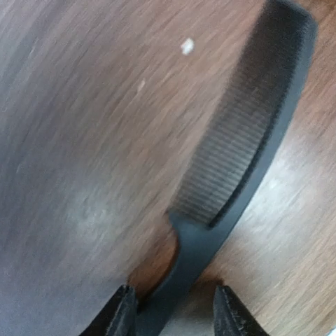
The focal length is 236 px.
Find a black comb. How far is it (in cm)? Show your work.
Position in the image: (251, 133)
Edges: (192, 157), (257, 188)
Span in pixels = √((257 − 192)² + (188 − 157)²) = 72 px
Actual span ≈ 2.8 cm
Depth = focal length × actual span / span in pixels = 236 × 2.8 / 72 = 9.2 cm
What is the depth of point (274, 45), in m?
0.079
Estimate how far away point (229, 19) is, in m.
0.079
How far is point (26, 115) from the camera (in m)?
0.086
